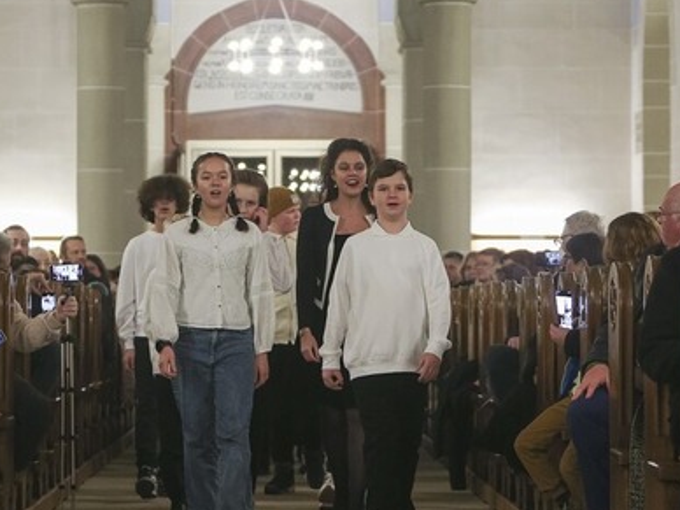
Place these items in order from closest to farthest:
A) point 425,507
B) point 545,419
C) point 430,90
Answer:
point 545,419 < point 425,507 < point 430,90

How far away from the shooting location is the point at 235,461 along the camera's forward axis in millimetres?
7986

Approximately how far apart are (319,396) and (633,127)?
15.7 meters

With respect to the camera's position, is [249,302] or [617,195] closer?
[249,302]

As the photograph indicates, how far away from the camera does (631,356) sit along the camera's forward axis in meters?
6.51

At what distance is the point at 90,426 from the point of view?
11.9 meters

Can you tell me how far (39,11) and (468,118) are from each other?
9548 millimetres

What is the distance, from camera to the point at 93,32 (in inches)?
661

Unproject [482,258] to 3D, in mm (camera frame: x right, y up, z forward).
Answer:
(969, -23, 13820)

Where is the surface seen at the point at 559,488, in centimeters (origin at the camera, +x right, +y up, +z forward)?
(82, -87, 763)

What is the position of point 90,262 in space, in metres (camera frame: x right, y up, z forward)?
(-1.75, -0.05, 14.19)

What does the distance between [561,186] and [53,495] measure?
15.3 metres

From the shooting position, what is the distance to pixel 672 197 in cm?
771

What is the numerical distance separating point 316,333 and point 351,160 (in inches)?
30.7

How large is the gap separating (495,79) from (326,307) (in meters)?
16.3

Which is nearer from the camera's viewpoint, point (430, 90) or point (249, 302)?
point (249, 302)

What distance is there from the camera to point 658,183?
2306 centimetres

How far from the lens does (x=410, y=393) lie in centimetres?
791

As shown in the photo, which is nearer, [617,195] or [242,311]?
[242,311]

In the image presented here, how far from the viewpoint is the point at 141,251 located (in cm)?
964

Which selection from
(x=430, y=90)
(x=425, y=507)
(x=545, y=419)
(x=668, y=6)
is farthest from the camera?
(x=668, y=6)

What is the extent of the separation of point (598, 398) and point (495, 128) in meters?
17.8

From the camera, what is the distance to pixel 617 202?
24.5 m
